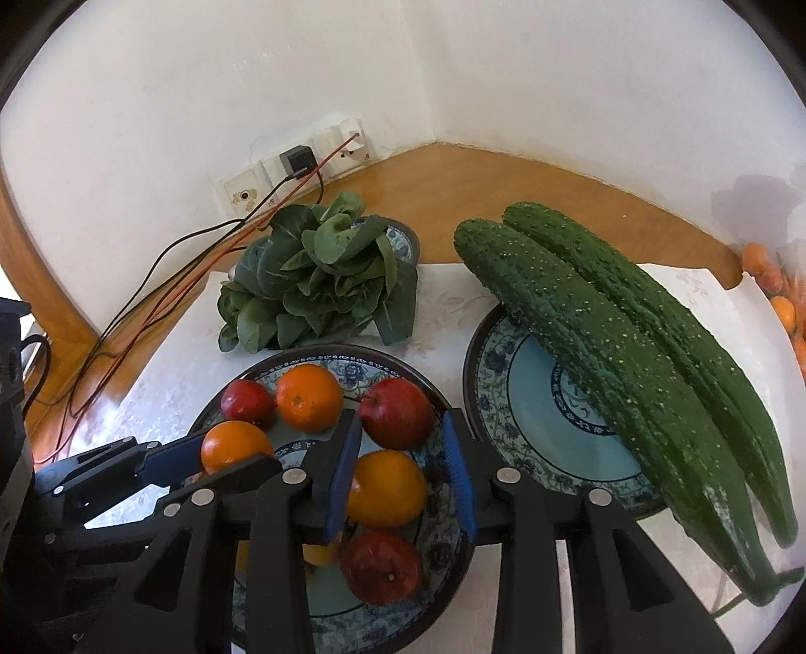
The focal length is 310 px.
Measure the width of the red apple seen at (398,420) from the image. Answer: Around 1.3 inches.
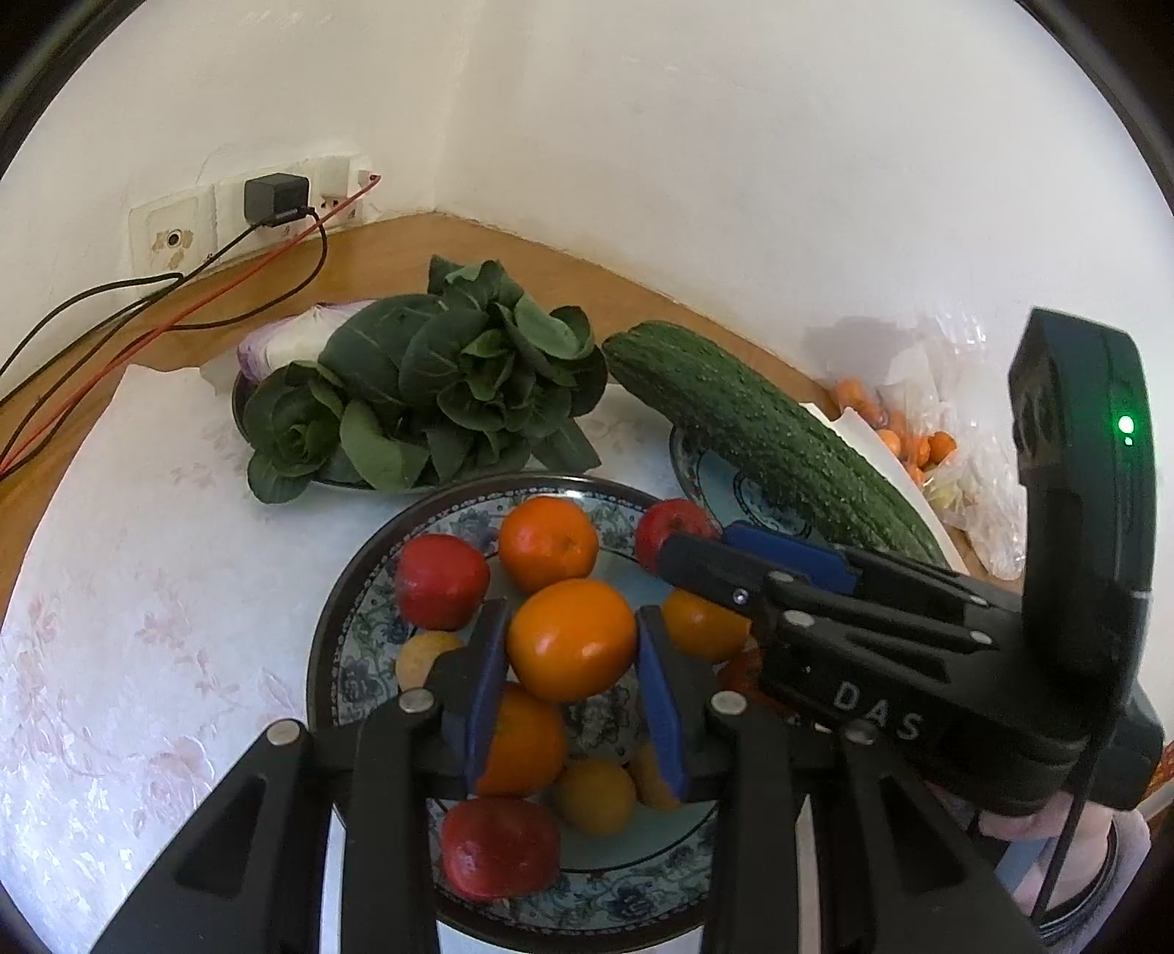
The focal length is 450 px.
Measure the width of the orange seen at (573,639) from the image. Answer: Around 1.3 inches.
